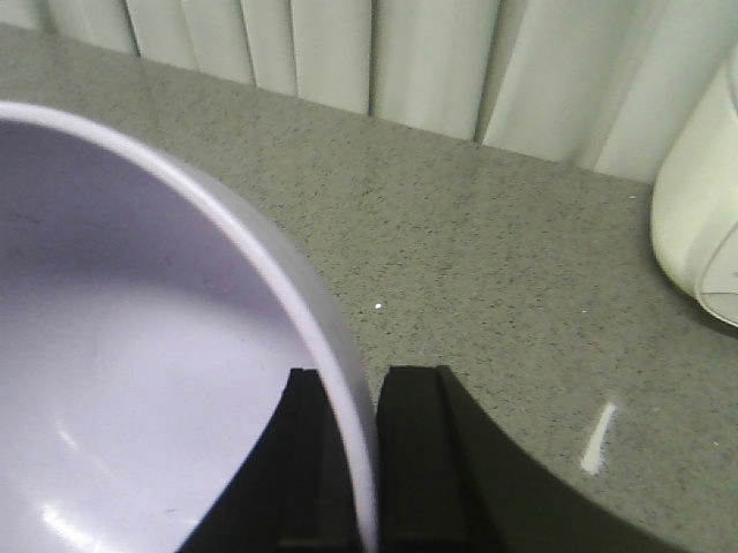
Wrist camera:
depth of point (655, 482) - 39.7 centimeters
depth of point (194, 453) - 15.4 centimeters
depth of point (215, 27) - 68.7 centimeters
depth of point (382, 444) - 9.3 centimeters
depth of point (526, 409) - 43.2 centimeters
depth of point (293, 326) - 13.4 centimeters
